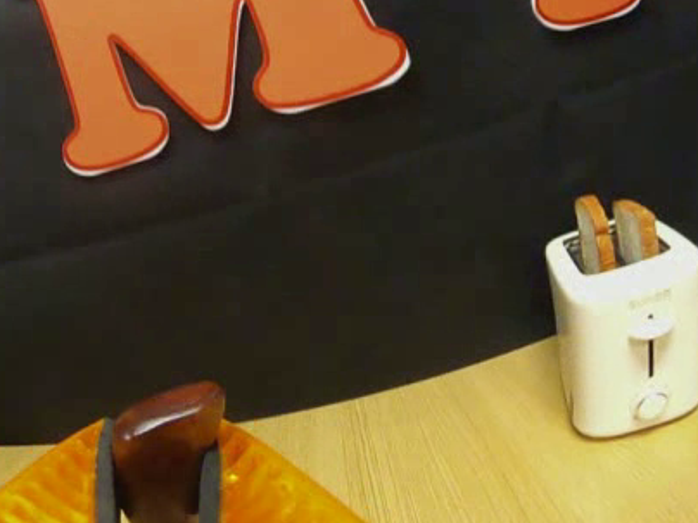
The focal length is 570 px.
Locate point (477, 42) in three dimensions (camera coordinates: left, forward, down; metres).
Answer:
(-0.144, 0.509, -0.235)

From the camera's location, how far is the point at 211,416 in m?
0.122

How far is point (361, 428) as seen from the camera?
1.969 ft

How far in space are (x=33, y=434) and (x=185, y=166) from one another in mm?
502

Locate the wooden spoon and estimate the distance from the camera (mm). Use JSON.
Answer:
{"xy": [164, 458], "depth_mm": 115}

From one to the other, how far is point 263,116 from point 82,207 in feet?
0.750

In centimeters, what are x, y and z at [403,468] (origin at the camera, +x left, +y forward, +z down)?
(-6.7, 50.2, 22.4)

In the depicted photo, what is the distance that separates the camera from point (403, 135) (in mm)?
536

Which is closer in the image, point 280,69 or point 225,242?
point 280,69

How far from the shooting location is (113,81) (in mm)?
488

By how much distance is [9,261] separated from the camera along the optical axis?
0.559 metres

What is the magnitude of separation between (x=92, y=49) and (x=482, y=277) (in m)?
0.499

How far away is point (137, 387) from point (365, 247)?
336 millimetres

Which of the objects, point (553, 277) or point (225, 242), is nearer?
point (553, 277)

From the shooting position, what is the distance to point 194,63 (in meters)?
0.487

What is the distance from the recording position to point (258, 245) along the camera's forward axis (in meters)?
0.568

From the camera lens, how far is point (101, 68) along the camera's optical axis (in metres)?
0.482
